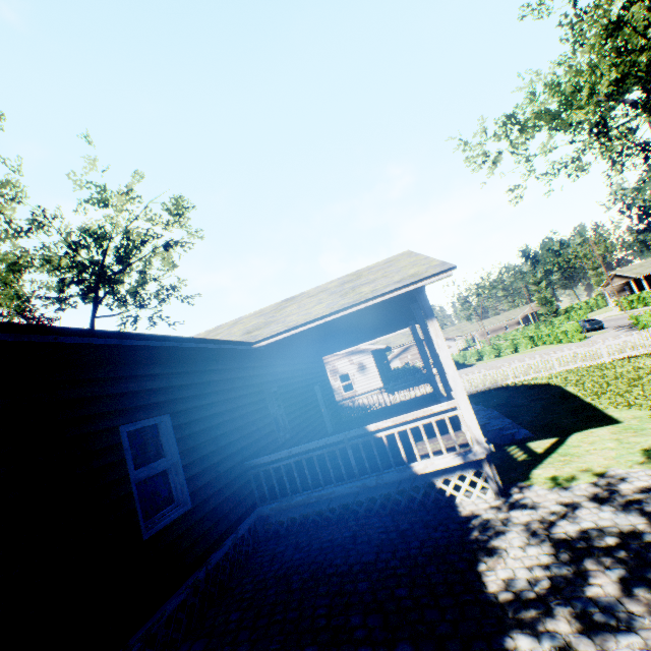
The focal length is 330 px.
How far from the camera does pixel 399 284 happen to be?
21.2ft

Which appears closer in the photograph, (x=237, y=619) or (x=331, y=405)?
(x=237, y=619)

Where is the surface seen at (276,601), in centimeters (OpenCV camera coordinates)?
(-72, 405, 477)

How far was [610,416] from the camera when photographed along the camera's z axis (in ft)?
28.9

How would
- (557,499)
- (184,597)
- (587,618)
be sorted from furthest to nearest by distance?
(557,499), (184,597), (587,618)

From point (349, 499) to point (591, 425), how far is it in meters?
6.74

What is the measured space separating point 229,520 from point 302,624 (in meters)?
2.61

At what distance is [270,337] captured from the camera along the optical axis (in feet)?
22.3

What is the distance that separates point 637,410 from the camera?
349 inches

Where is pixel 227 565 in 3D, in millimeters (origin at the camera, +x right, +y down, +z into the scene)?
(-1782, 4350, 5910)

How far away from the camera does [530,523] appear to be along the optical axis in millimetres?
5066

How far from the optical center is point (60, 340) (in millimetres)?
3080

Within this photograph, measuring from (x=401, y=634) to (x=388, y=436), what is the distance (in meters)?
6.61

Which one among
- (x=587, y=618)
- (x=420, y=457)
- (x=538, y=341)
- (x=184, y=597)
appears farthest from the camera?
(x=538, y=341)

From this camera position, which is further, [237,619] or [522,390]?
[522,390]

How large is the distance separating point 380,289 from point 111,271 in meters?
22.7

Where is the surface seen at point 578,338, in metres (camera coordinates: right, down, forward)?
(26.23, 1.32, 33.78)

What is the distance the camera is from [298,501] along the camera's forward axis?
683cm

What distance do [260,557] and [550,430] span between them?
8117 millimetres

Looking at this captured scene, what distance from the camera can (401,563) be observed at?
4.86m

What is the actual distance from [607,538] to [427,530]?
2449mm

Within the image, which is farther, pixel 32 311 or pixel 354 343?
pixel 32 311

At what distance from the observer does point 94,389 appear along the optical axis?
15.0 ft
